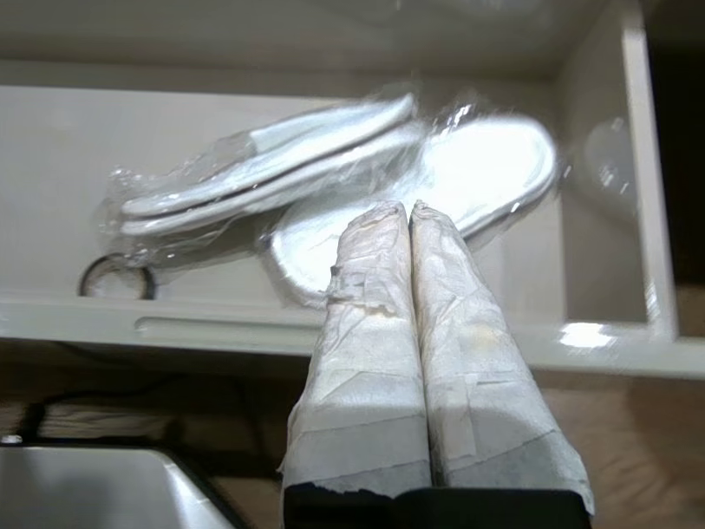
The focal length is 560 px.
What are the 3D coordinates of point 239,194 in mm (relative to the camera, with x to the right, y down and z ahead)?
(-92, -57, 452)

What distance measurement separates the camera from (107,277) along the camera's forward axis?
1.678ft

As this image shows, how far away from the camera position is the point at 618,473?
2.772ft

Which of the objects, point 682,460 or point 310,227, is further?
point 682,460

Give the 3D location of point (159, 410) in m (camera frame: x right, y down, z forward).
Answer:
(-0.300, 0.228, 0.873)

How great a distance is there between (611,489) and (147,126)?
815mm

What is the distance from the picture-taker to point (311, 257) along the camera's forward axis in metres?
0.47

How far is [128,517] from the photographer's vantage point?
58.8cm

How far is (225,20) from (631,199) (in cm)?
37.1

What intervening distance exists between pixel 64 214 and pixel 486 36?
0.43 metres

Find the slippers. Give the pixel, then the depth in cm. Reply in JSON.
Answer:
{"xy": [338, 171], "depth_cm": 45.2}

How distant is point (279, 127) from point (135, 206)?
0.14 meters

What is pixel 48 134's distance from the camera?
21.64 inches

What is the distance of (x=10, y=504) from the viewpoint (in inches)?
23.14

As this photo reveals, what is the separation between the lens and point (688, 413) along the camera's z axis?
34.39 inches

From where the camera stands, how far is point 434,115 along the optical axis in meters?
0.55

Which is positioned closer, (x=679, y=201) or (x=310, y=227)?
(x=310, y=227)

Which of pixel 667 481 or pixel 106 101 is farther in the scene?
pixel 667 481
